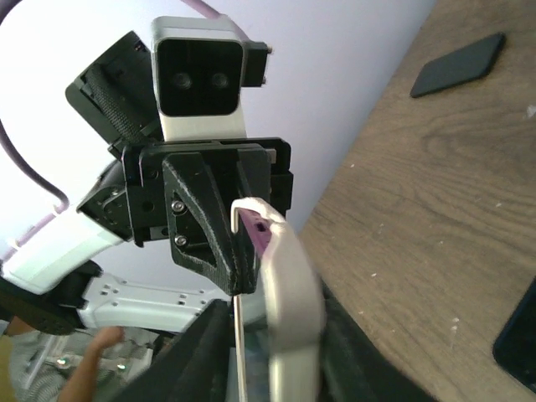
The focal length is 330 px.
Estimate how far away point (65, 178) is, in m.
0.648
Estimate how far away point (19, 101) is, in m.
0.592
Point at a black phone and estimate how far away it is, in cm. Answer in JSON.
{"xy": [470, 63], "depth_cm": 47.0}
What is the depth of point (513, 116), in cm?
37.6
